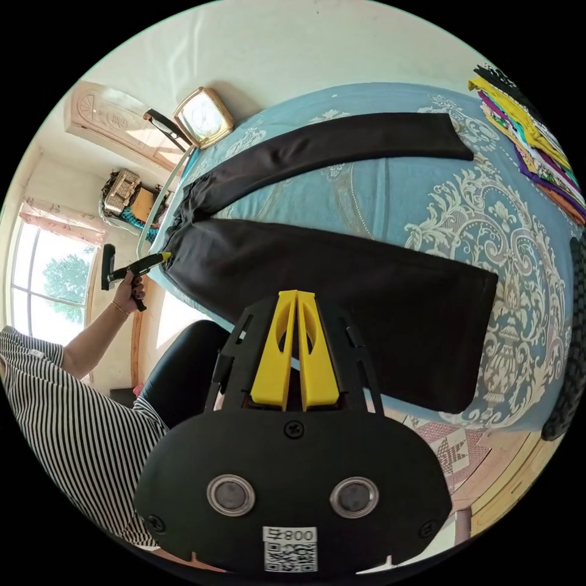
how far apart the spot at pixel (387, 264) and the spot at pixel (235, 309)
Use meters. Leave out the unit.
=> 0.332
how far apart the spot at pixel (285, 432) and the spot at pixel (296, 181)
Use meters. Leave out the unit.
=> 0.501
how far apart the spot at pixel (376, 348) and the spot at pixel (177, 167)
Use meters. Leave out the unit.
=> 1.617
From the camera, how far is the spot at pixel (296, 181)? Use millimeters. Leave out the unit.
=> 399
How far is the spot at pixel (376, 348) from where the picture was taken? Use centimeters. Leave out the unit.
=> 23.5
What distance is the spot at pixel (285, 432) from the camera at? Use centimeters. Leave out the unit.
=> 4.5
